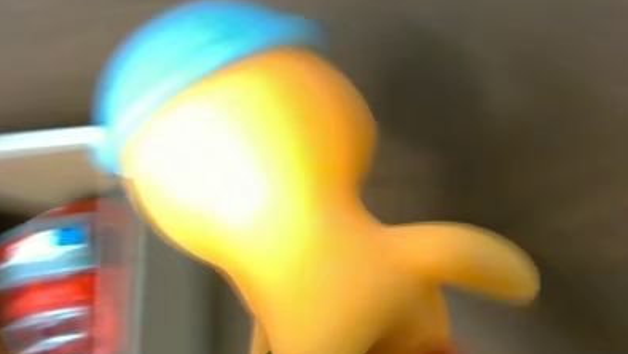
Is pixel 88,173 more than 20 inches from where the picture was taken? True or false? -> False.
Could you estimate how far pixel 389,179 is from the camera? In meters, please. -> Roughly 0.30 meters.
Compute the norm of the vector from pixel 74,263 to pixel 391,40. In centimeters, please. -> Roughly 22 centimeters.
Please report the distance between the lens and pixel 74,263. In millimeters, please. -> Roughly 227 millimeters.
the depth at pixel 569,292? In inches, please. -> Roughly 11 inches.
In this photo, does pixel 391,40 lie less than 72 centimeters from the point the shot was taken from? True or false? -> True.
